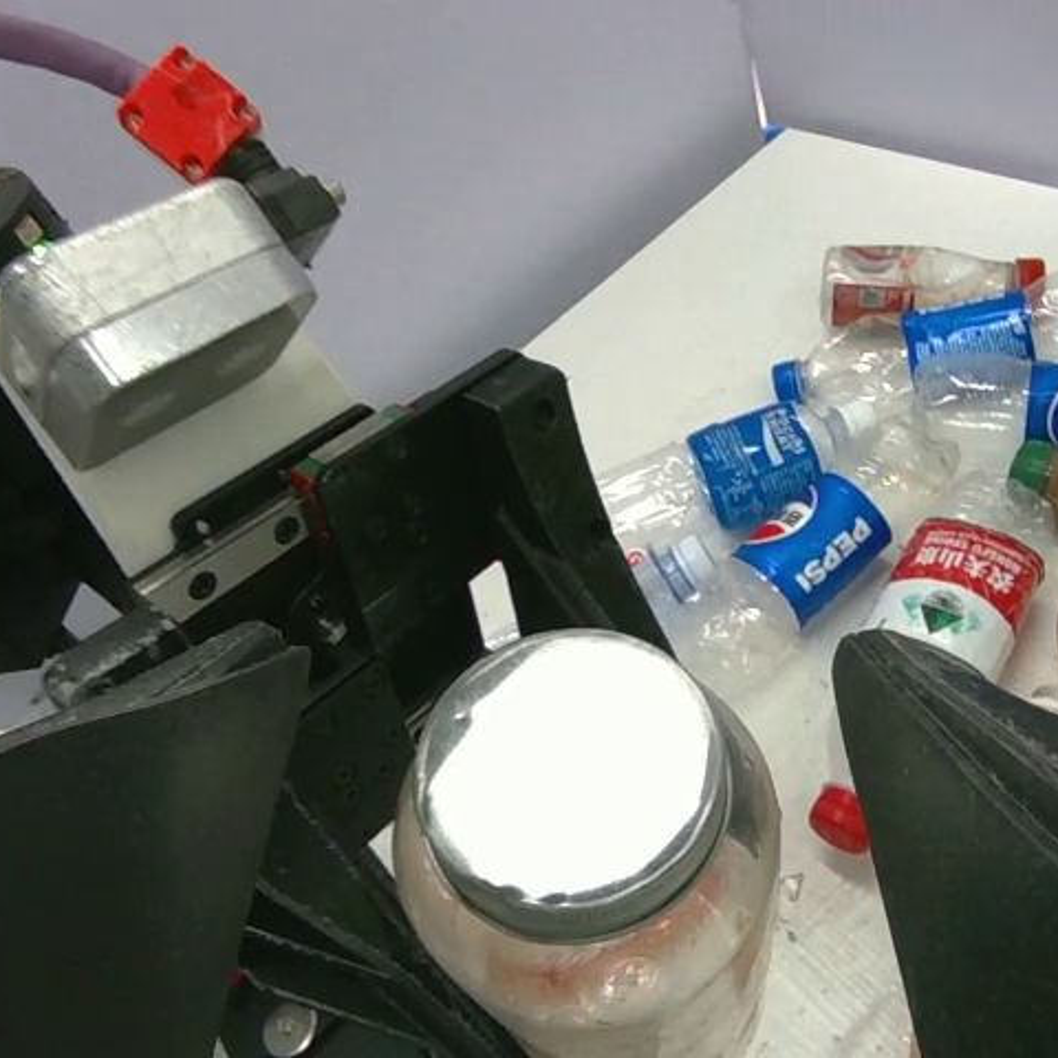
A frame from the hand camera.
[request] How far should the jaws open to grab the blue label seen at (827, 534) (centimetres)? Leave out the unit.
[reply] 7.4
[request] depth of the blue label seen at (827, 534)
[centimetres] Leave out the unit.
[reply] 53.7
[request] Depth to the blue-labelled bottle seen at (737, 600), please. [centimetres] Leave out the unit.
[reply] 55.3
